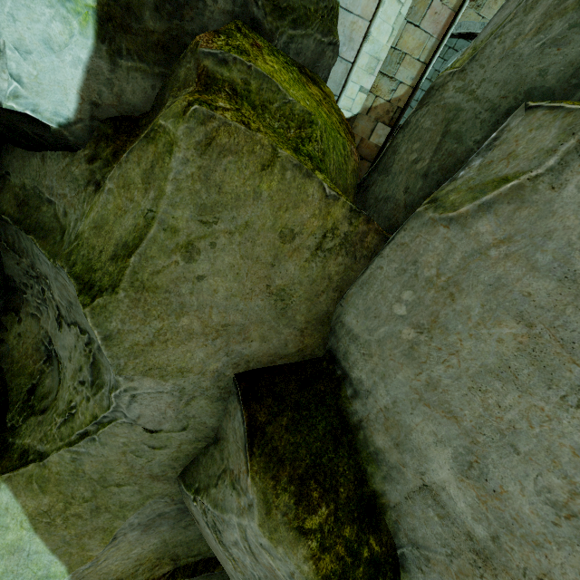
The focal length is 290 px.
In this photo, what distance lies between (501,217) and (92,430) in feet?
10.3

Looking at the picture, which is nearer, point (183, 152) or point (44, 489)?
point (183, 152)

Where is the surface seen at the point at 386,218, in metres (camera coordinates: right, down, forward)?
(0.92, -0.68, 2.77)

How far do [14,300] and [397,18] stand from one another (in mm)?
7618

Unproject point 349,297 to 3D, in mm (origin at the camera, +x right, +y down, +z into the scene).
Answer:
(418, 54, 2043)

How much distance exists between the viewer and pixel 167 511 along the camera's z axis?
2762 millimetres

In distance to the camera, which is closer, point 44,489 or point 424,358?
point 424,358

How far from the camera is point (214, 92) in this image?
6.37 feet

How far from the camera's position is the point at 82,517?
2.58 meters

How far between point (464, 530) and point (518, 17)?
320 centimetres

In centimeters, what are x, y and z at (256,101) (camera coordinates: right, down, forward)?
(-24, -133, 206)

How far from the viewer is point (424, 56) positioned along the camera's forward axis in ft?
19.2

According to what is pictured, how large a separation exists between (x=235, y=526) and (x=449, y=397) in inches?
65.4

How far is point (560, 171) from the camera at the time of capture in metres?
1.16

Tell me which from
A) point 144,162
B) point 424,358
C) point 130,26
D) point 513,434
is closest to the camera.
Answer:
point 513,434

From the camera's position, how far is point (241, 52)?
6.63 feet

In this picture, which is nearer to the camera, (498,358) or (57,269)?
(498,358)

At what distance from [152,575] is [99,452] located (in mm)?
1888

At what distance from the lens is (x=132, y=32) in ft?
6.41

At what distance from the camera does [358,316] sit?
1.97m

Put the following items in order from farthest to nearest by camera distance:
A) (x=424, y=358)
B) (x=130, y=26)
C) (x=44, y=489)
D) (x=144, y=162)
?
(x=44, y=489) → (x=130, y=26) → (x=144, y=162) → (x=424, y=358)

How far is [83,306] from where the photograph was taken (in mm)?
1790

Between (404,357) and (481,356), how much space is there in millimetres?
395
